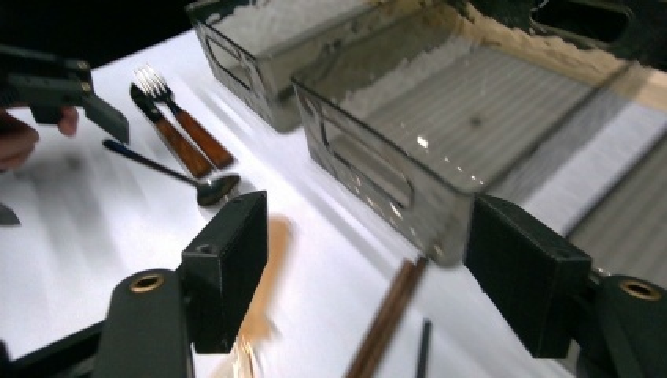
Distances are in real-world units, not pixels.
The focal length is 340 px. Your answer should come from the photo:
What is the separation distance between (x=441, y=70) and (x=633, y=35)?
15.4cm

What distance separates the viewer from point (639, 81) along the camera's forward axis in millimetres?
267

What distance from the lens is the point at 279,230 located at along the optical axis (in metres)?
0.23

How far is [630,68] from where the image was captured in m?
0.21

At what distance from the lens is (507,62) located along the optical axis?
34.8 centimetres

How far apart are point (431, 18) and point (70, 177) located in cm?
35.8

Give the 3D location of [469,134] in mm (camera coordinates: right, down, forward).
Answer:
(115, -46, 287)

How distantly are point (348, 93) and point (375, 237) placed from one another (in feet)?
0.41

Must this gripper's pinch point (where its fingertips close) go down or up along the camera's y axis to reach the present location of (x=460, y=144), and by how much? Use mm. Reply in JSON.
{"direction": "up", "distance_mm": 44}

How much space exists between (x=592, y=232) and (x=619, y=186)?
0.05 meters

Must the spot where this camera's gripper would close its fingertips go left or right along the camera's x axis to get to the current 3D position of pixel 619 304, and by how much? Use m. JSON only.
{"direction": "right", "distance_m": 0.039}

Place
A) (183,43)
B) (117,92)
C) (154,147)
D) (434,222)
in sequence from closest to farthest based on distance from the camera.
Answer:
(434,222), (154,147), (117,92), (183,43)

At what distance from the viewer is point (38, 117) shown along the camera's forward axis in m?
0.26

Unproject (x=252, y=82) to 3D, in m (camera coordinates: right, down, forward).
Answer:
(-0.070, -0.093, 0.298)

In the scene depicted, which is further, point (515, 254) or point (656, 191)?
point (656, 191)

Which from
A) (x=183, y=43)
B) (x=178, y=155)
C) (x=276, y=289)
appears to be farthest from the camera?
(x=183, y=43)

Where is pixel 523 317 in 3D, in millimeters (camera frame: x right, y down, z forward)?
(43, 29, 76)

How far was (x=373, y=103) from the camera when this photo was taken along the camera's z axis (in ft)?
1.03

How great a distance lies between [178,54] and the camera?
447 millimetres

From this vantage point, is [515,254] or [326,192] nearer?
[515,254]

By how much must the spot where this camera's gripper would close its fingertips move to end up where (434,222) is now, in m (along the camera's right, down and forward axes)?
(0.048, 0.012, 0.077)

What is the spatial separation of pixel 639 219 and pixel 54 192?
1.494 ft

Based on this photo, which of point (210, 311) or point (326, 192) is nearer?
point (210, 311)

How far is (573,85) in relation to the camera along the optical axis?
31.2cm

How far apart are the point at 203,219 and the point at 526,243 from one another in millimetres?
237

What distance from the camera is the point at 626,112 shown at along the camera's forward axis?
11.08 inches

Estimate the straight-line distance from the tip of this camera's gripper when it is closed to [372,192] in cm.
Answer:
12.2
